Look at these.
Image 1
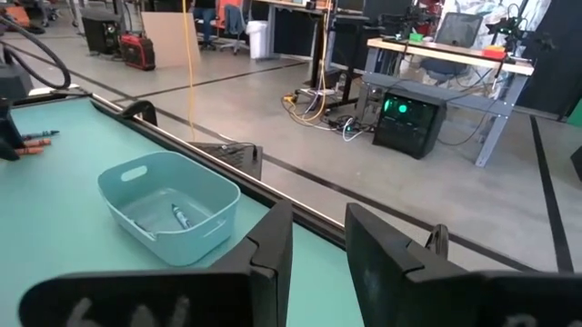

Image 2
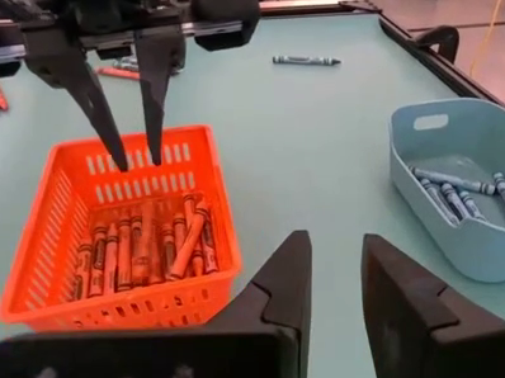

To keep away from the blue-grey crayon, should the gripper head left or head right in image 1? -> right
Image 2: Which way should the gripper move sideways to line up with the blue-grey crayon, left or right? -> right
